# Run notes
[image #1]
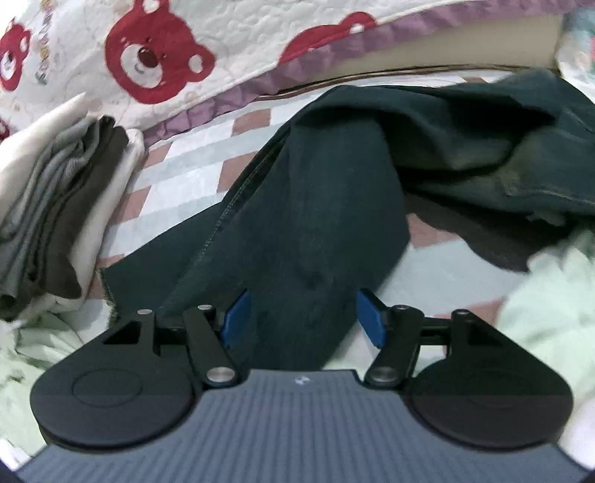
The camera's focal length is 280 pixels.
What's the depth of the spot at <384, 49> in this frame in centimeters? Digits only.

41.5

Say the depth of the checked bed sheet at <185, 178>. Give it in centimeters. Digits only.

39.7

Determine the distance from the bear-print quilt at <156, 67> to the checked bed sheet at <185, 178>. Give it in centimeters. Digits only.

26.0

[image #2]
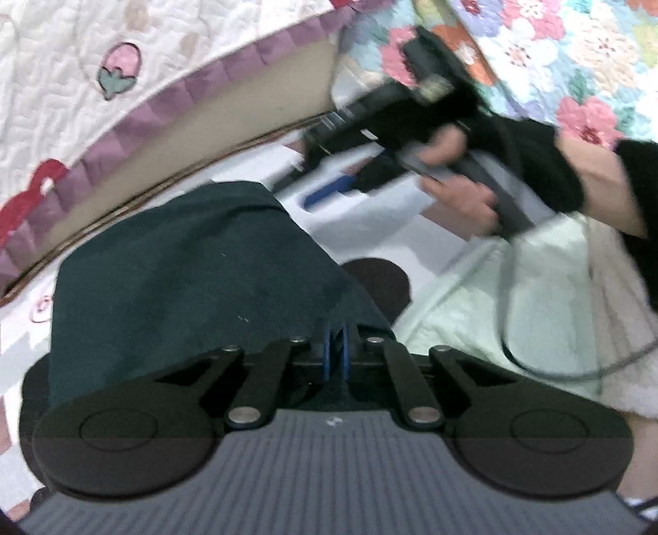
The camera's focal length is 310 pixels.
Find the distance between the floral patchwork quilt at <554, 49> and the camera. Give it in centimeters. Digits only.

36.9

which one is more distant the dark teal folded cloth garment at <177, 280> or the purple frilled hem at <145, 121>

purple frilled hem

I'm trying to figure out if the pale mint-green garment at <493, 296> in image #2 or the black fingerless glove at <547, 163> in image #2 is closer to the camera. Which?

black fingerless glove

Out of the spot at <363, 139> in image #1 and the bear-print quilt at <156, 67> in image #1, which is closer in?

spot at <363, 139> in image #1

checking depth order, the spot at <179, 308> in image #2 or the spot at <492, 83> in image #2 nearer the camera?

spot at <179, 308> in image #2

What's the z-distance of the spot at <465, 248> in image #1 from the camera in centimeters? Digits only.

22.5

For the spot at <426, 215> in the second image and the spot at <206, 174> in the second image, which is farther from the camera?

spot at <206, 174> in the second image

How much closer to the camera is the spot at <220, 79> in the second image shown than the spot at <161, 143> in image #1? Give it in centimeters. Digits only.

13.0

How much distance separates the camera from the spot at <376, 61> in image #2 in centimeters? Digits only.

50.9

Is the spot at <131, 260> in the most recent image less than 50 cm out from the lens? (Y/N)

Y

